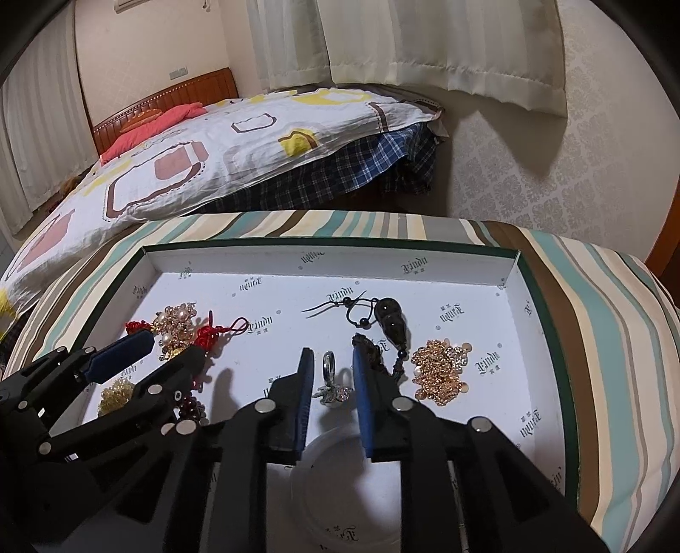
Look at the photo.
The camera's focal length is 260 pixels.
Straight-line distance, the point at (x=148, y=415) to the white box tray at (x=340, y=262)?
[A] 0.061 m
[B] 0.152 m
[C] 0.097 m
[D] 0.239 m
B
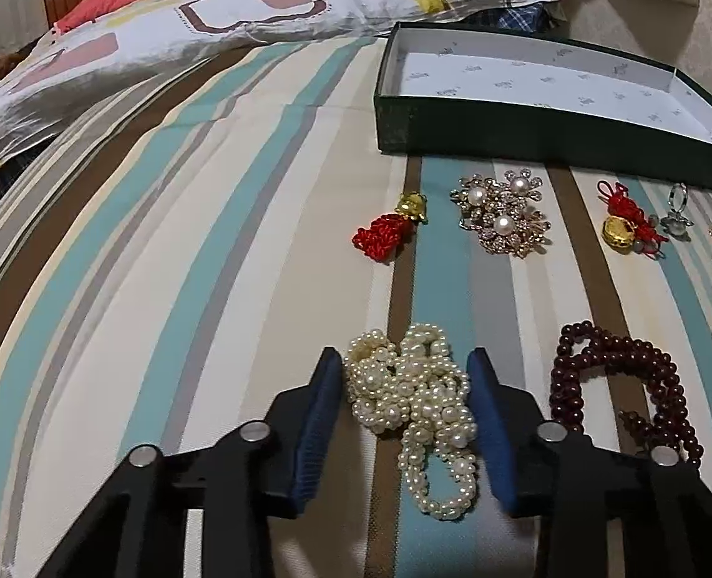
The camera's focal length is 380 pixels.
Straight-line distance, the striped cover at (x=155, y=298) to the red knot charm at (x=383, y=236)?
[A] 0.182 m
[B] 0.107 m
B
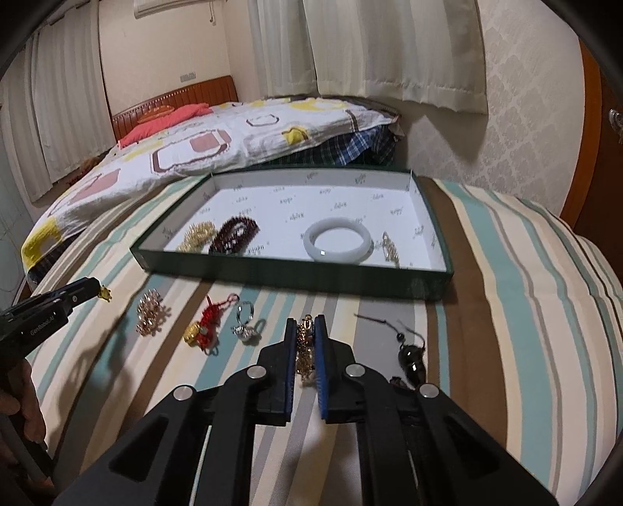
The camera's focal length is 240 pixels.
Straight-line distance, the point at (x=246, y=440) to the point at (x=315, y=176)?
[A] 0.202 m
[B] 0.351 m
B
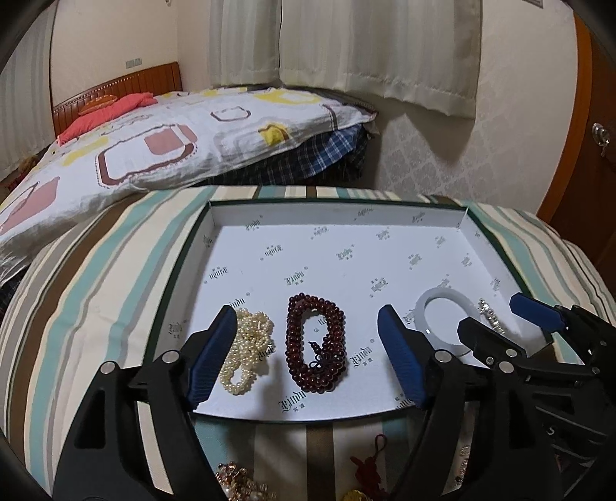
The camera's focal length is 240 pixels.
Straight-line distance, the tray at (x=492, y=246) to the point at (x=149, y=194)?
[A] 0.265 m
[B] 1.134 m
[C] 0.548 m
C
